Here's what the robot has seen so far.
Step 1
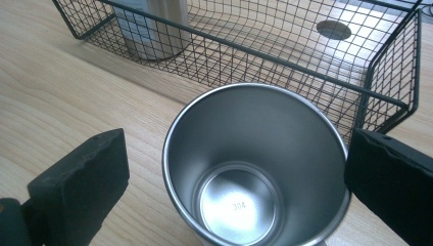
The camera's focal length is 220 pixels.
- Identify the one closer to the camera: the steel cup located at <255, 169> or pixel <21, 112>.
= steel cup located at <255, 169>
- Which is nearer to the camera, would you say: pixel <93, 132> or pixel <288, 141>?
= pixel <288, 141>
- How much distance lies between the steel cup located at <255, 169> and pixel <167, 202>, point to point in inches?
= 3.2
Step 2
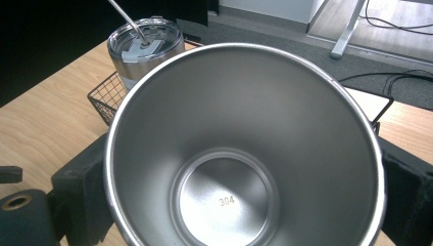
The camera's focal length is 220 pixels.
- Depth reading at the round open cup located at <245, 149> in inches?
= 4.3
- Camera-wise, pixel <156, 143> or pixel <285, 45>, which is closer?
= pixel <156, 143>
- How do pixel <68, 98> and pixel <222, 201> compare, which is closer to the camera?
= pixel <222, 201>
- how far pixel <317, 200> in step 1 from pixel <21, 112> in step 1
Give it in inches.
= 11.8
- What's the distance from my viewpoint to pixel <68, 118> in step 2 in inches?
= 16.3
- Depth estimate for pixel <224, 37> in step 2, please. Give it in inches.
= 67.4
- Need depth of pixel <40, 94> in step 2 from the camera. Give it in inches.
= 18.4
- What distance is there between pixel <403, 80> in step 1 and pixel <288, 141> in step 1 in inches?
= 9.2
